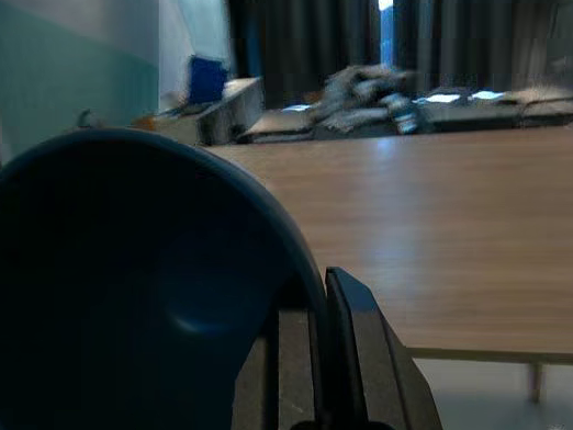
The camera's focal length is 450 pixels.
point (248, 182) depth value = 3.4 inches
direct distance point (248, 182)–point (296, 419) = 1.7 inches
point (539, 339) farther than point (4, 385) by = 9.4 inches
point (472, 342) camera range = 13.7 inches
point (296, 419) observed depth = 2.5 inches
